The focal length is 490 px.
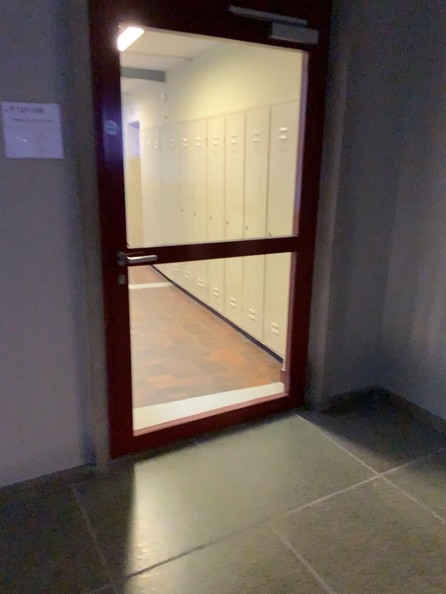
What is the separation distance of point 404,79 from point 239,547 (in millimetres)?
2535

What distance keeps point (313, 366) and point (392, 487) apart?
0.86 m

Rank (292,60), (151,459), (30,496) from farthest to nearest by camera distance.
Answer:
(292,60) → (151,459) → (30,496)

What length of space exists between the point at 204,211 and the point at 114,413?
110 inches

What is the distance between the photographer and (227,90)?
410cm

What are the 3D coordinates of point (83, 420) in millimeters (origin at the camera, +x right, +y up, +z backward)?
(-661, -619, -2350)

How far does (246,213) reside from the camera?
3988 millimetres

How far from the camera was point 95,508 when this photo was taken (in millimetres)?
2170

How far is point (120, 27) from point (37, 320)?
1.28 meters

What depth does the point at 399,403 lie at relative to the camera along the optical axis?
3074mm

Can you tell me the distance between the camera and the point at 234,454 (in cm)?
259

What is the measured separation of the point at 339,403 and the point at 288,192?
1459mm

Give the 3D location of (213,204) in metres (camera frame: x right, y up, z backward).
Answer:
(-0.08, 0.81, -4.61)

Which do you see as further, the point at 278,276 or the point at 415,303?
the point at 278,276

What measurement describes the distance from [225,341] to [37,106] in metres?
2.70

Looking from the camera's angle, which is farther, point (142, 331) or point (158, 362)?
point (142, 331)

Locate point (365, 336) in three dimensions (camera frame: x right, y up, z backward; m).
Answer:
(0.92, -0.30, -3.16)

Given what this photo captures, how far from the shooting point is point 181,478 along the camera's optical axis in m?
2.39

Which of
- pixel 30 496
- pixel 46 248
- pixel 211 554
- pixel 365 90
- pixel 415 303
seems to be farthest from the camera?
pixel 415 303

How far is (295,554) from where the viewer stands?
1.94 metres

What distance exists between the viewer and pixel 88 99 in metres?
1.98

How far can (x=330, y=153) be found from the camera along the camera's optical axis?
2662 mm
